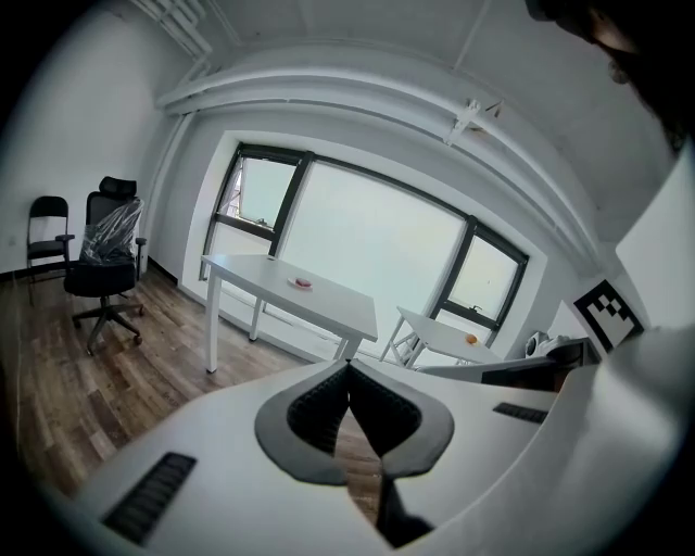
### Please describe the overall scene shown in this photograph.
The photograph shows a wide-angle view of a room with pale walls, a wood-patterned floor and white pipes running along the upper wall. Two white tables stand near a large dark-framed window, each with a small object on top, and two black chairs are at the left. The pale, dark-edged jaws of a gripper occupy the foreground.

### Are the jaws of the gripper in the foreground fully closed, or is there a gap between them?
There is a gap between them.

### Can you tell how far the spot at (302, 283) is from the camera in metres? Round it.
roughly 0.8 meters

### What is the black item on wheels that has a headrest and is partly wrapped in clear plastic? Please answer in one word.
Chair

